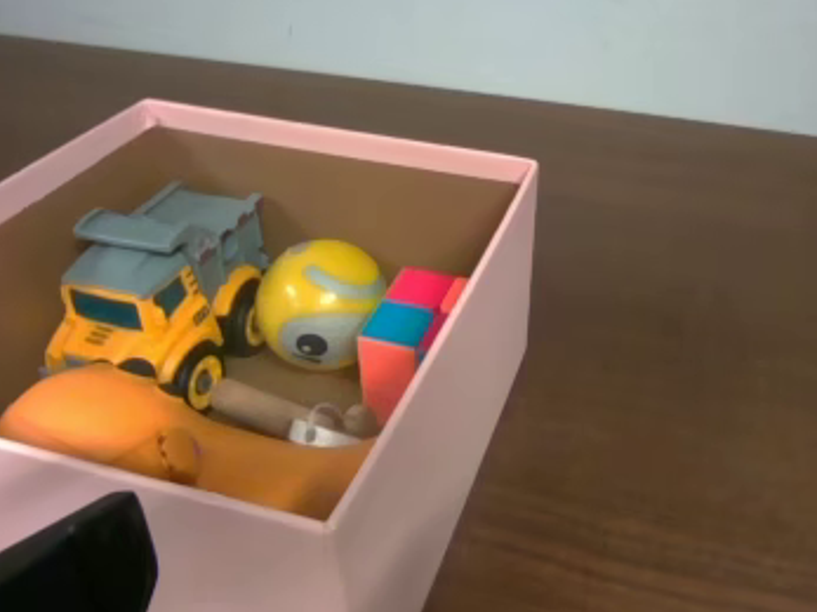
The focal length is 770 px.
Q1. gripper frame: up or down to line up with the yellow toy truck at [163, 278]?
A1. Down

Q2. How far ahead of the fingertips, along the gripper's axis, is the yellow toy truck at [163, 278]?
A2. ~19.3 cm

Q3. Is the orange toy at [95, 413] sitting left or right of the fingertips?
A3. Left

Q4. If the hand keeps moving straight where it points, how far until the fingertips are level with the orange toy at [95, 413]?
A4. ~12.0 cm

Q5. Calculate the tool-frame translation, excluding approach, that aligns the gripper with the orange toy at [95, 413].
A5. 13.2 cm left, 7.1 cm down

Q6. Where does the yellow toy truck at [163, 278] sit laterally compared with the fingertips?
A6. 14.0 cm left

